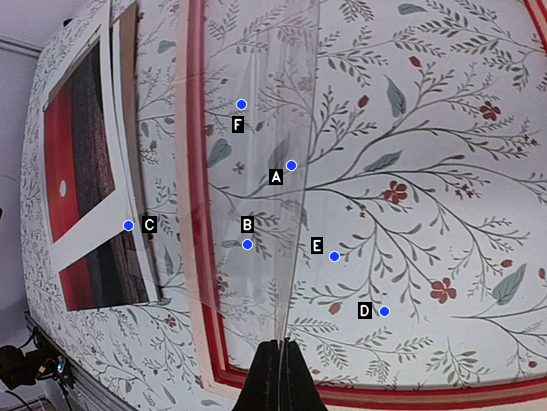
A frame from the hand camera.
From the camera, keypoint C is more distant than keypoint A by 8.0 cm.
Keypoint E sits 20.4 cm from the camera.
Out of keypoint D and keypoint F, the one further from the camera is keypoint F.
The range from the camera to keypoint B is 23.6 cm.
